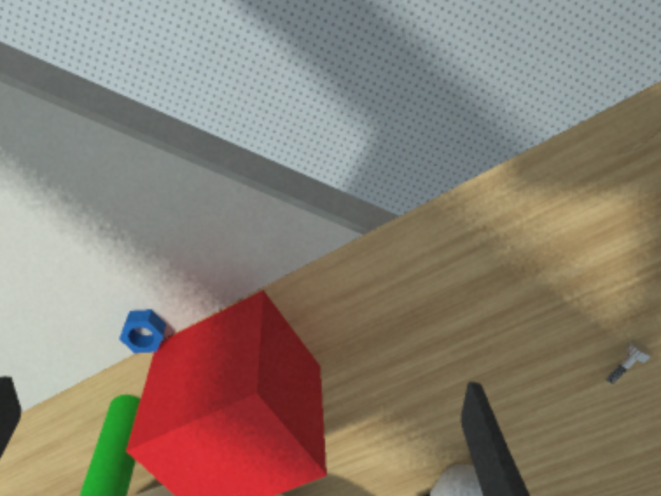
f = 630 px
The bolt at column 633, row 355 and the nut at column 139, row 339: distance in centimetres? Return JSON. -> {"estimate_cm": 20.4}
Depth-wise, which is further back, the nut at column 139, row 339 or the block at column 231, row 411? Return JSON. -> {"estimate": "nut"}
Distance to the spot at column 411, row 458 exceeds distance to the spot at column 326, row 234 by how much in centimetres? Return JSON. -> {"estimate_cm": 6.5}
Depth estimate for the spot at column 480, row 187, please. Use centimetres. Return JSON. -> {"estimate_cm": 23.2}
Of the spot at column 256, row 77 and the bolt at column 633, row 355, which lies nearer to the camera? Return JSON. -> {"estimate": "bolt at column 633, row 355"}
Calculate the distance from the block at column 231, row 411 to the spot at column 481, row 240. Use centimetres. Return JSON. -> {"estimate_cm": 11.4}
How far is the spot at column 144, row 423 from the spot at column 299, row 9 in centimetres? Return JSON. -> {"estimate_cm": 70.4}
